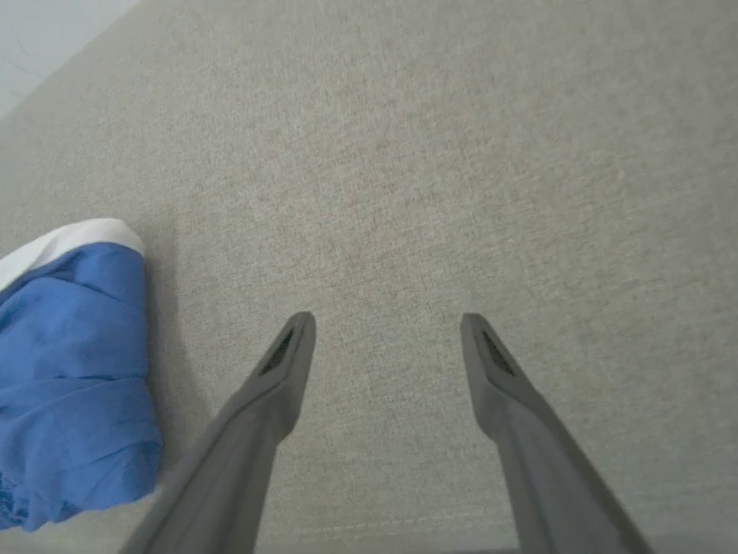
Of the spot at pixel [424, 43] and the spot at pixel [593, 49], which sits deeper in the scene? spot at pixel [424, 43]
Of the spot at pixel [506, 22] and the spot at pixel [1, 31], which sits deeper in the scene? spot at pixel [1, 31]
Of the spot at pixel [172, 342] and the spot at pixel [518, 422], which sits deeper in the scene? spot at pixel [172, 342]
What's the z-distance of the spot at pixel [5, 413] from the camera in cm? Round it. 18
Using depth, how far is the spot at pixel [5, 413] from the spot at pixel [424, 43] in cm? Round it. 27
